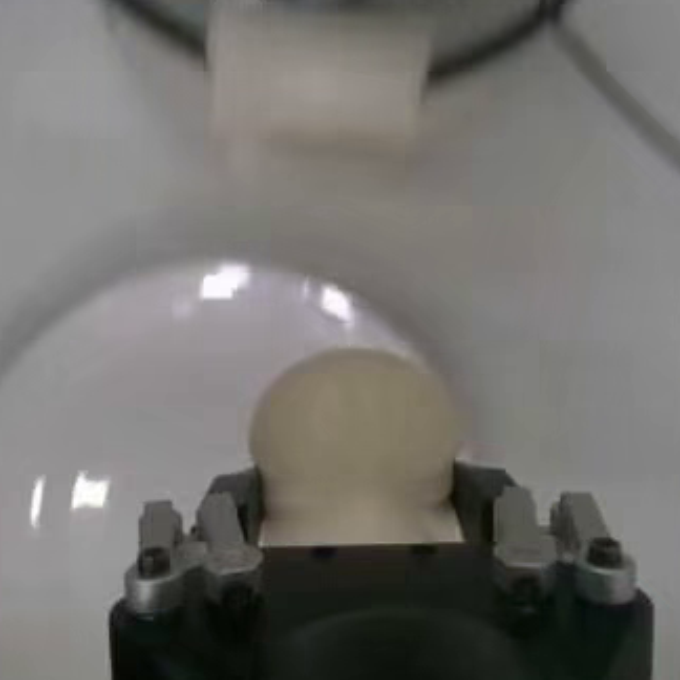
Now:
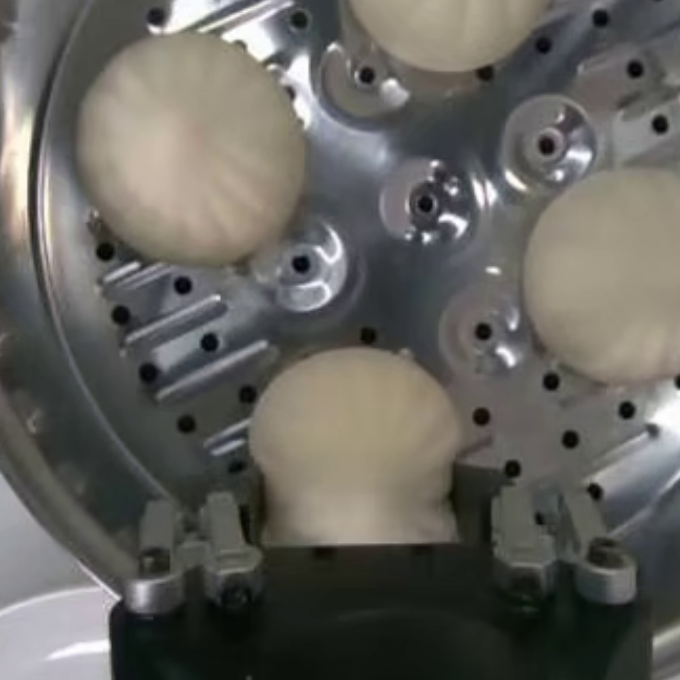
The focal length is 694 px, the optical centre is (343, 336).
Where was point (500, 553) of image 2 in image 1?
on the gripper
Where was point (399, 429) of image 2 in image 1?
moved
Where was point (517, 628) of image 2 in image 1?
on the gripper
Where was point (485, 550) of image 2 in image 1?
on the gripper
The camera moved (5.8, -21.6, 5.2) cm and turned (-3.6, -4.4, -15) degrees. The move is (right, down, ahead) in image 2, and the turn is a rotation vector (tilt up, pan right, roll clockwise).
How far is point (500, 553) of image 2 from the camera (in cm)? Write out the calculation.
In image 1: it moves with the camera, so can't triangulate
Depth by eye: about 15.4 cm
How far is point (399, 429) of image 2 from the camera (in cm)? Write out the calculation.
In image 1: it moved, so can't triangulate
Depth by eye: about 22.3 cm
